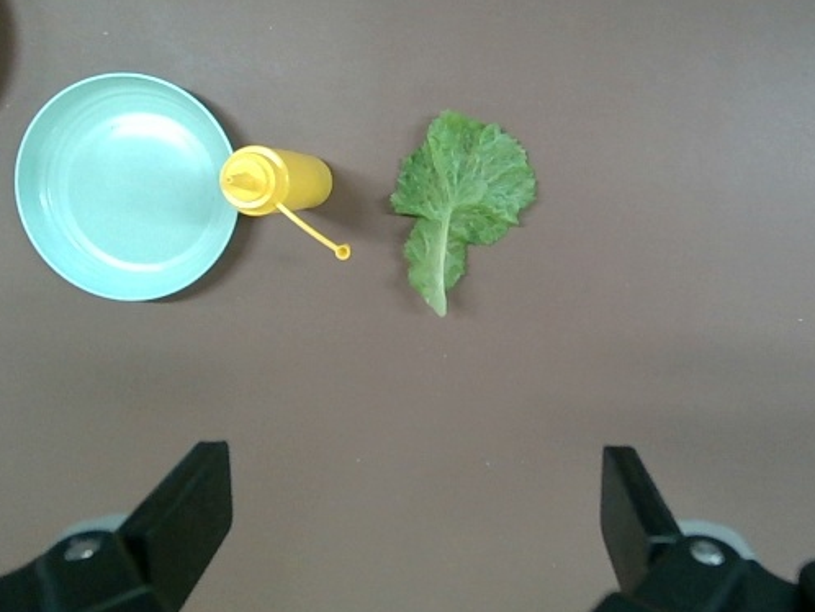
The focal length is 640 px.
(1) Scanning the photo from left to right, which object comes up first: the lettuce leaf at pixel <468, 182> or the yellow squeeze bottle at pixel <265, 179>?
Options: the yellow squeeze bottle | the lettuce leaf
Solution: the yellow squeeze bottle
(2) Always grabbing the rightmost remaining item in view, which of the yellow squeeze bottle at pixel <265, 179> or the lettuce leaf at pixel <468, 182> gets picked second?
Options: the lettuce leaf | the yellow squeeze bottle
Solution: the yellow squeeze bottle
